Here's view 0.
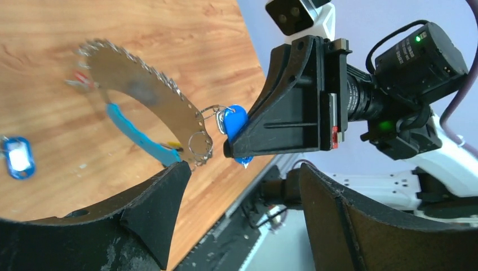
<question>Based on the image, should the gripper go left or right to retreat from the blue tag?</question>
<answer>Right</answer>
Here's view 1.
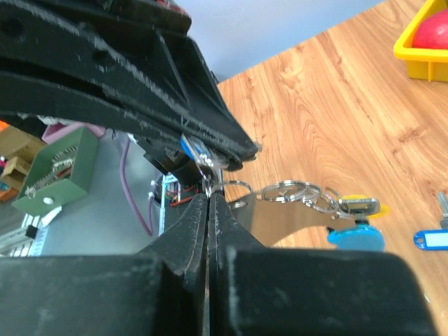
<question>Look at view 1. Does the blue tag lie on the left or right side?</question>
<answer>Right</answer>
